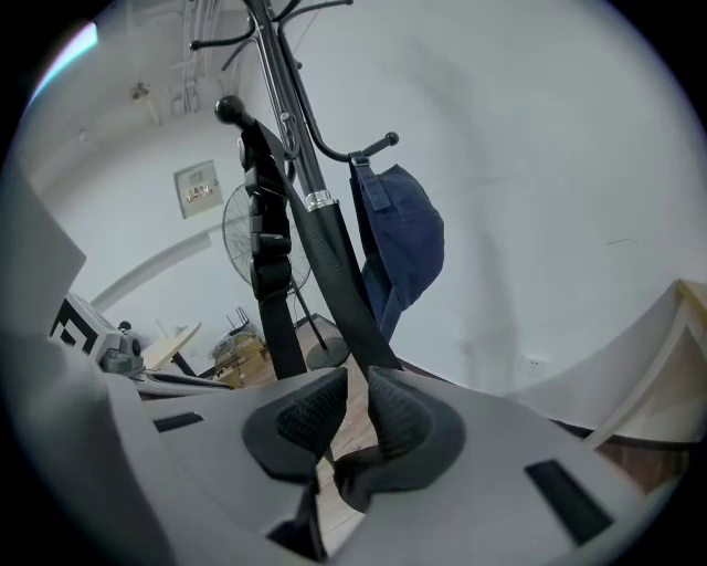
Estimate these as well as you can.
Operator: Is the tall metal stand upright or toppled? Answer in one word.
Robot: Upright
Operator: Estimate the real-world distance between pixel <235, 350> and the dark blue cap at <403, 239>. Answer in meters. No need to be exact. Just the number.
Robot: 2.25
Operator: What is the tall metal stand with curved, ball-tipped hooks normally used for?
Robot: It is normally used for hanging up coats, hats and bags.
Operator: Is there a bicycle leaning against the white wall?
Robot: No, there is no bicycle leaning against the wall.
